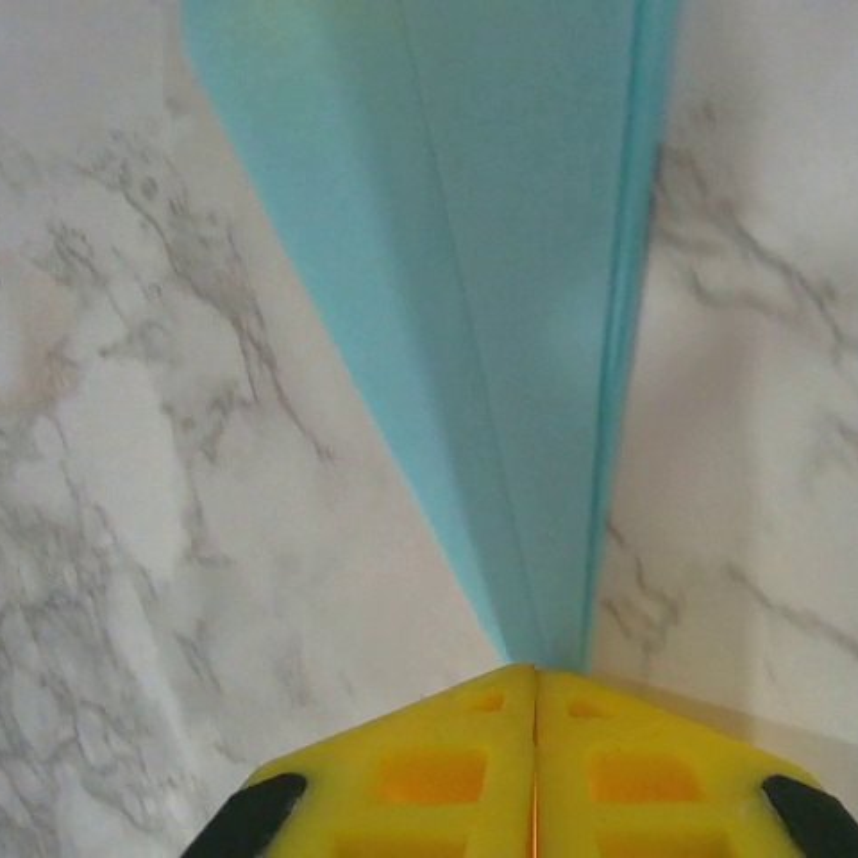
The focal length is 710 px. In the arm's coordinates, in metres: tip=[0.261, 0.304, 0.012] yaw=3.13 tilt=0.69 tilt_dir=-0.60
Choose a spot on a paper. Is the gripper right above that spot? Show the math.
Paper: pixel (501, 269)
Where the gripper would land: (547, 700)
Error right in the picture ≈ -0.005 m
Error up in the picture ≈ 0.057 m
Picture right, in the arm's axes = (cos(yaw), sin(yaw)) = (cos(3.13), sin(3.13)) = (-1.000, 0.012)
Picture up, in the arm's axes = (-sin(yaw), cos(yaw)) = (-0.012, -1.000)
Move = error right × picture right + error up × picture up = -0.005 × (-1.000, 0.012) + 0.057 × (-0.012, -1.000) = (0.004, -0.057) m
New position = tip + move = (0.261, 0.304) + (0.004, -0.057) = (0.265, 0.247) m
Distance to move = √(0.004² + (-0.057)²) = 0.057 m
Lined up (within 0.02 m)? 0.057 ≥ 0.02, so no
